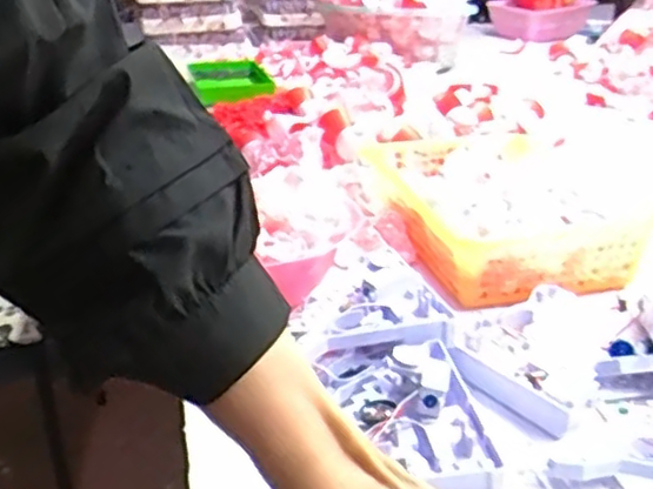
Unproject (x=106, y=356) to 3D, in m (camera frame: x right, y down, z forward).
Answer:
(-0.101, 0.051, 0.357)

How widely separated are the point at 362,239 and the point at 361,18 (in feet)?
3.099

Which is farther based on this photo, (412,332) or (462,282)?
(462,282)

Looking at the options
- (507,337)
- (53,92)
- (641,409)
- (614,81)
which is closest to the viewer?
(53,92)

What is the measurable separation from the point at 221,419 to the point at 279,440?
0.031 m

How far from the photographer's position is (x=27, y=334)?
1319 mm

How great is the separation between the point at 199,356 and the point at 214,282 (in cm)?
3.4

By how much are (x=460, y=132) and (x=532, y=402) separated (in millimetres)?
531

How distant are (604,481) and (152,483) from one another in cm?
126.9

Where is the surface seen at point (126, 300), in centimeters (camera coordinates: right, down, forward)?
(-8.9, 2.5, 34.7)

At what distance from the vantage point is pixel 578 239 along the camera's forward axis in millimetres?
733

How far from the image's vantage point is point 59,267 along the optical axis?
1.152ft

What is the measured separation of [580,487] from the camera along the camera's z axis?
0.492 m

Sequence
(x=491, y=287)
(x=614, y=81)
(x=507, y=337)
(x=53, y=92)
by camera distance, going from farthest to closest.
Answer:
(x=614, y=81), (x=491, y=287), (x=507, y=337), (x=53, y=92)

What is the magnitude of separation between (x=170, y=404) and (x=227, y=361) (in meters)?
1.398

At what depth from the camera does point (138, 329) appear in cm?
34.9

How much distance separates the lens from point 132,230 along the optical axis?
0.346 m

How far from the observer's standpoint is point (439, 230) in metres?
0.724

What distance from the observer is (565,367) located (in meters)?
0.596

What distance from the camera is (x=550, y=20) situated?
7.663 feet

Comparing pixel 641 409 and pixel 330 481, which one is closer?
pixel 330 481

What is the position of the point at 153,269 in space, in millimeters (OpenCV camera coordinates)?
(-76, 11, 341)
